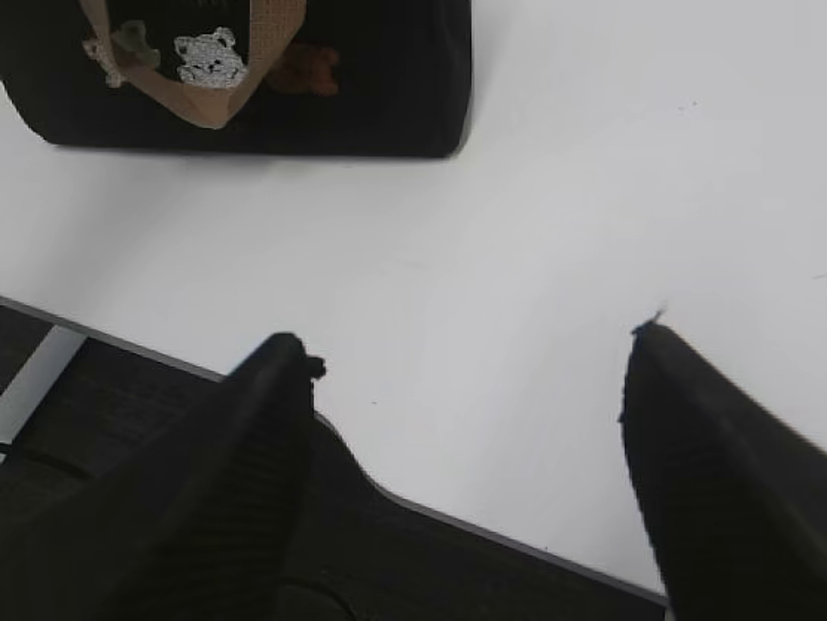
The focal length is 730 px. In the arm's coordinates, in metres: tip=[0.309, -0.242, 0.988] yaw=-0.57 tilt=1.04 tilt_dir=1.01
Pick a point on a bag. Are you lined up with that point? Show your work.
Bag: pixel (359, 40)
Spot straight below the gripper: (474, 605)
Error right in the image ≈ -0.054 m
Error up in the image ≈ 0.240 m
Image right, in the arm's axes = (cos(yaw), sin(yaw)) = (cos(-0.57), sin(-0.57)) = (0.842, -0.540)
Image up, in the arm's axes = (-sin(yaw), cos(yaw)) = (0.540, 0.842)
Move = error right × image right + error up × image up = -0.054 × (0.842, -0.540) + 0.240 × (0.540, 0.842) = (0.084, 0.231) m
Goal = tip + move = (0.309, -0.242) + (0.084, 0.231) = (0.393, -0.011) m
Length of the move = √(0.084² + 0.231²) = 0.246 m
Lined up (within 0.02 m)? 0.246 ≥ 0.02, so no
